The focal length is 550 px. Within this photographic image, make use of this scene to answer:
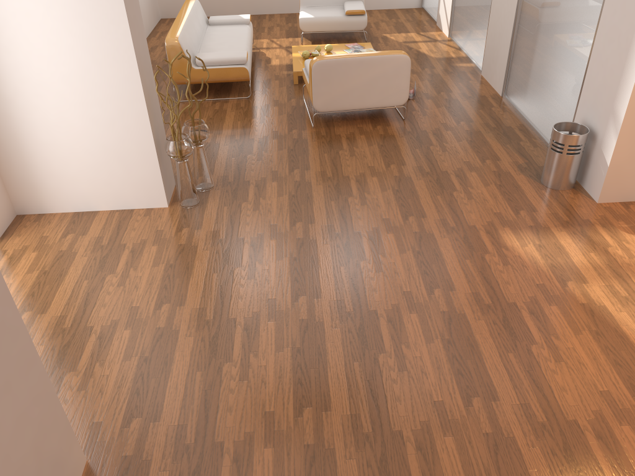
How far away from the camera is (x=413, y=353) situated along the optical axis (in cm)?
286

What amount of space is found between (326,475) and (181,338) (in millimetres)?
1133

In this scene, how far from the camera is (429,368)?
2.78 m

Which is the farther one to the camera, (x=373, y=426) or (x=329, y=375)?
(x=329, y=375)

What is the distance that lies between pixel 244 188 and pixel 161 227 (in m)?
0.74

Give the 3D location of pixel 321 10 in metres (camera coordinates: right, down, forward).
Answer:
(0.06, -3.13, 7.58)

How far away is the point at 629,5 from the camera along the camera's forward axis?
11.5 feet

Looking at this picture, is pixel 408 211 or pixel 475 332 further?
pixel 408 211

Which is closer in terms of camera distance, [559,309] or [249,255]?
[559,309]

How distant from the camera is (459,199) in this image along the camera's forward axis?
4095 mm

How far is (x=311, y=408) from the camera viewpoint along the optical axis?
8.52ft

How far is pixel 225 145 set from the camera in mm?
4978

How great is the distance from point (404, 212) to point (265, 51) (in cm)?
427

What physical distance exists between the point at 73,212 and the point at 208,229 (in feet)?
3.54

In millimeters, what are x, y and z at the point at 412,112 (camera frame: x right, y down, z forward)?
(942, -1251, 5480)

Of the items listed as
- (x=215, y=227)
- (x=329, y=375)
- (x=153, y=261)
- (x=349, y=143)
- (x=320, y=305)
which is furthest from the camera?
(x=349, y=143)

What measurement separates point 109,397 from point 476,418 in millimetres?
1752

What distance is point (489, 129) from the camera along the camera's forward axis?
16.7ft

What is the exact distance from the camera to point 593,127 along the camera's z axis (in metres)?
4.01

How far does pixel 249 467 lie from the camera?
2355 mm

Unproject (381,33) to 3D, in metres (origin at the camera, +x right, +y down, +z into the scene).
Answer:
(0.91, -2.94, 7.89)

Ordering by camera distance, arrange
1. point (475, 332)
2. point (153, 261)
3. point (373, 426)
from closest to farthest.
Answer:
point (373, 426) < point (475, 332) < point (153, 261)

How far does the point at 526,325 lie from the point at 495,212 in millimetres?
1145
